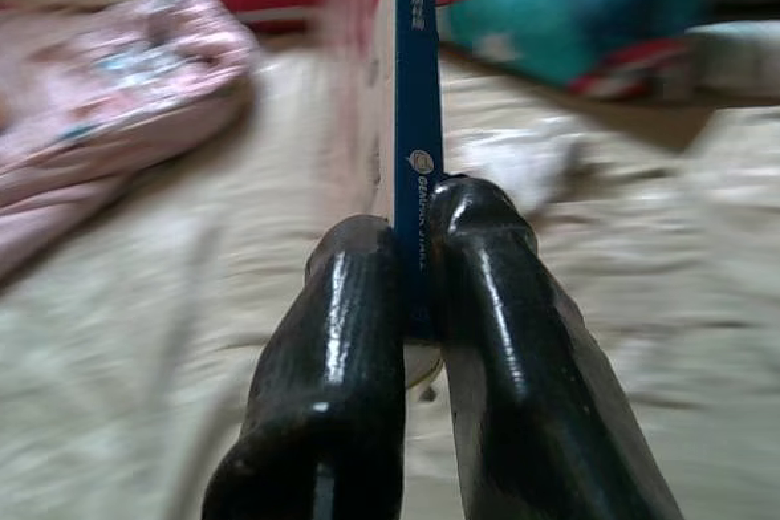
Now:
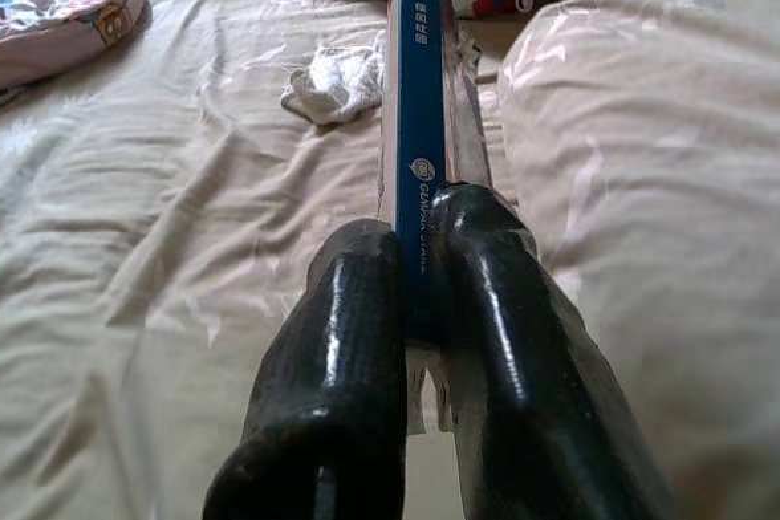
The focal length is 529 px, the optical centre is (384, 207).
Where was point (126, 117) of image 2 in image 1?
[281, 205]
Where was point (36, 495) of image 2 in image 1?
out of view
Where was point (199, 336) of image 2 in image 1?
hidden
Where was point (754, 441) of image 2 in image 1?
out of view
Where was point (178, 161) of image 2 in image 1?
hidden
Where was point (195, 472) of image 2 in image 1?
out of view
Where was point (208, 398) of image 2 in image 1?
out of view
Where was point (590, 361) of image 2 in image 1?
on the gripper
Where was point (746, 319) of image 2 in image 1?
out of view
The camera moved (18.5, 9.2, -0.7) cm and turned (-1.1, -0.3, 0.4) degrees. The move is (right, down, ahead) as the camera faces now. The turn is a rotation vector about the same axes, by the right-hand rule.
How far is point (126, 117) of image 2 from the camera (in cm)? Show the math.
Match in image 1: (281, 205)
Lens distortion: small
Corrected for the turn = (281, 205) rotated by (1.1, 0.3, -0.4) degrees = (284, 196)
Disparity in x = 284 − 126 = 158 px
Pixels from centre = 284 − 384 = -100 px
Depth = (focal length × move right − pixels from centre × move ahead) ÷ disparity = (529 × 18.5 − (-100) × (-0.7)) ÷ 158 = (9786.5 − 70) ÷ 158 = 9716.5 ÷ 158 = 61.5 cm
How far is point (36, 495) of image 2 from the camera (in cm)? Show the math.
Match in image 1: out of view, so can't triangulate
Depth by eye ≈ 29.3 cm
